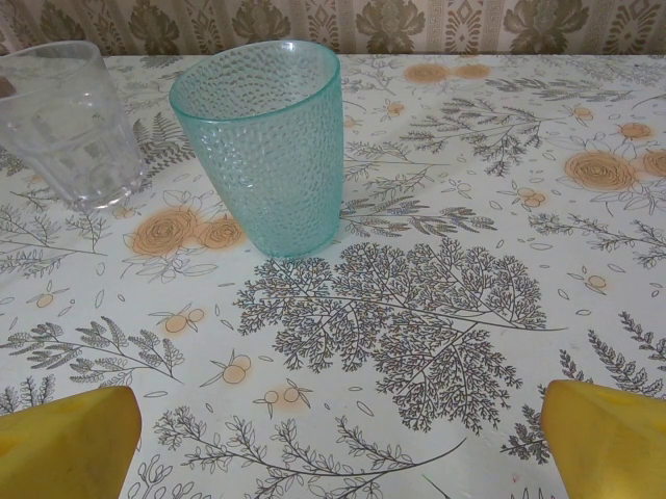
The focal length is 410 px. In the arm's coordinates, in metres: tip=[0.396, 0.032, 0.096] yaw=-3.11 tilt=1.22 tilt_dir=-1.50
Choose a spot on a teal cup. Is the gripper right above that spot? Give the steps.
Teal cup: pixel (265, 146)
Spot straight below the gripper: (364, 496)
Offset right in the picture ≈ -0.028 m
Offset up in the picture ≈ 0.105 m
Picture right, in the arm's axes = (cos(yaw), sin(yaw)) = (cos(-3.11), sin(-3.11)) = (-1.000, -0.032)
Picture up, in the arm's axes = (-sin(yaw), cos(yaw)) = (0.032, -1.000)
Move = offset right · picture right + offset up · picture up = -0.028 · (-1.000, -0.032) + 0.105 · (0.032, -1.000) = (0.031, -0.104) m
Goal = tip + move = (0.396, 0.032) + (0.031, -0.104) = (0.427, -0.072) m
Distance to move = √(0.031² + (-0.104)²) = 0.109 m
Lined up (within 0.02 m)? 0.109 ≥ 0.02, so no
